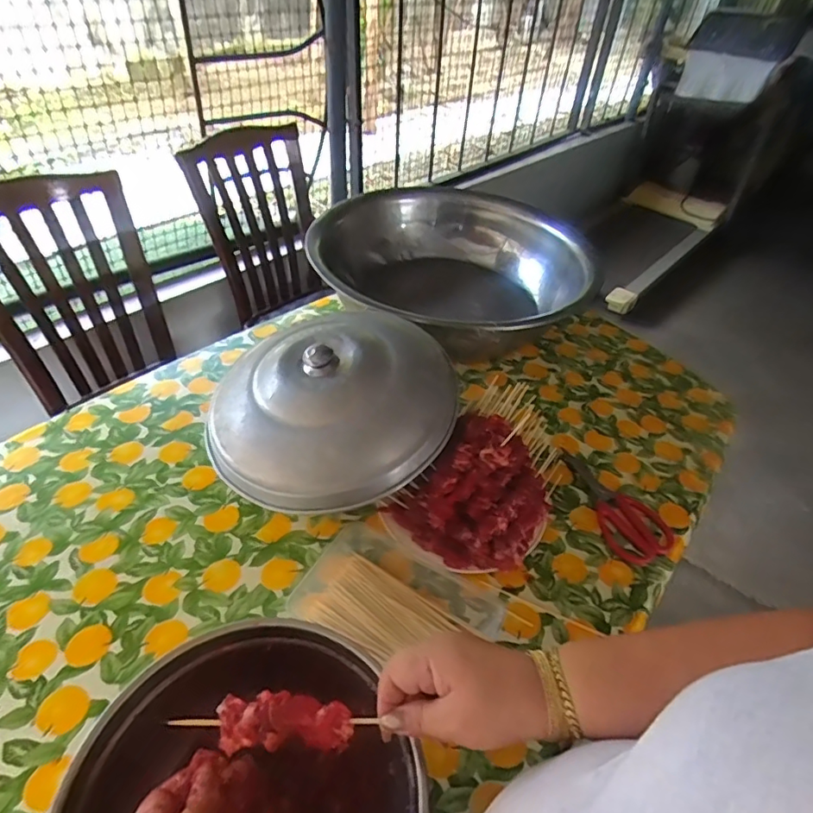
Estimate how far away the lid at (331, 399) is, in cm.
72.8
